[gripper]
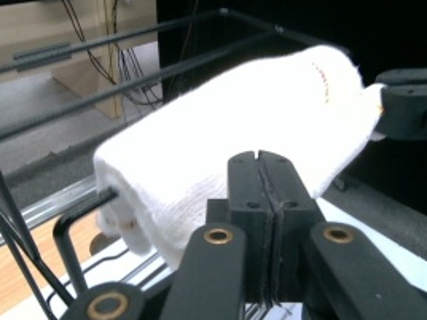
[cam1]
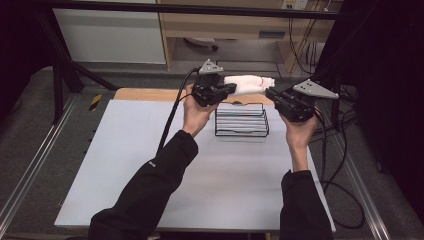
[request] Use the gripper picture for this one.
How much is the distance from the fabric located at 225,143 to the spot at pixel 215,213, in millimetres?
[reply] Approx. 46 mm
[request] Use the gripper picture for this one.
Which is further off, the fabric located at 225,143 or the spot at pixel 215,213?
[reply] The fabric located at 225,143
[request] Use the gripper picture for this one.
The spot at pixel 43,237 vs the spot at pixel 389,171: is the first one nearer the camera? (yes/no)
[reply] Yes
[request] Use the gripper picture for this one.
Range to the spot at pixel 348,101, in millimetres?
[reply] Approx. 161 mm
